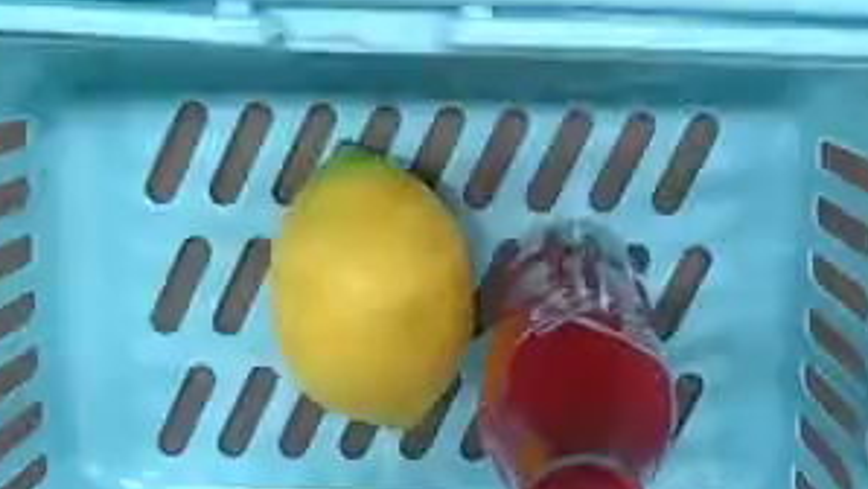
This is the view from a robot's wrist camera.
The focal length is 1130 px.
Q: Jaw opening for the yellow fruit at (371, 289) (inches)?
A: ~2.7 in
Q: In three-dimensional space, how far apart are the yellow fruit at (371, 289) and the red bottle at (586, 394) (inches)?
A: ~3.9 in
Q: Is the yellow fruit at (371, 289) or is the red bottle at (586, 394) the farther one from the camera?
A: the yellow fruit
